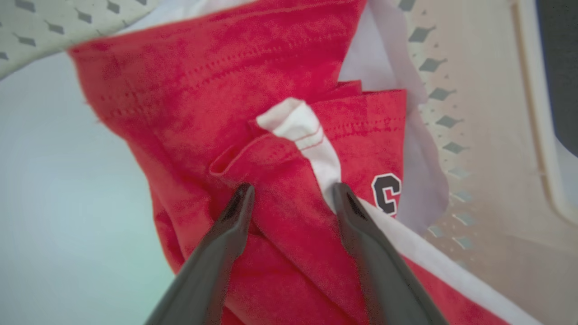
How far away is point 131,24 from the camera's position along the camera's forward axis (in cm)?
10.4

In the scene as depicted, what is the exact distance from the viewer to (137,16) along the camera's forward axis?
4.09 inches

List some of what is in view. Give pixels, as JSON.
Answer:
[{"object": "clothing", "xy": [181, 90]}]

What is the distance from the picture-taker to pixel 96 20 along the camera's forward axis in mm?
99

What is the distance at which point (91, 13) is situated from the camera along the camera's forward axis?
97mm

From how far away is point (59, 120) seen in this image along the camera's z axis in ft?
0.343

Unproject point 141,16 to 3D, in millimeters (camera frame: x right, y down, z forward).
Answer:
(-73, -77, 104)

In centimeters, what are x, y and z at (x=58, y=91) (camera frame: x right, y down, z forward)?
(-11.3, -3.9, 10.1)

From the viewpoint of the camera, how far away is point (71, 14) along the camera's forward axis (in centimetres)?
9.3

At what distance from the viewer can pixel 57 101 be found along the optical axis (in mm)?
102

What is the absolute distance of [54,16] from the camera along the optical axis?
0.295 ft
